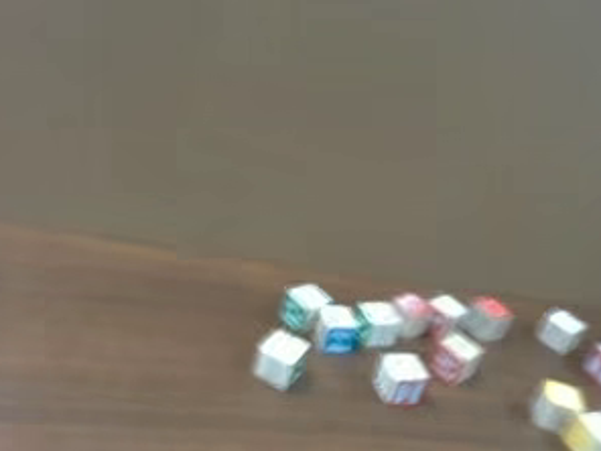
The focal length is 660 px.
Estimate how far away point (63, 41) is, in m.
0.56
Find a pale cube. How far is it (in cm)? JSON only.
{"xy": [559, 330], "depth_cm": 67.7}
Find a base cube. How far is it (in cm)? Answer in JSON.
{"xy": [595, 435], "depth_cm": 53.3}
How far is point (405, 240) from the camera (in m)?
0.70
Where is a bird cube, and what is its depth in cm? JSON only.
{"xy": [281, 352], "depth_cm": 52.2}
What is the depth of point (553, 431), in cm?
56.1
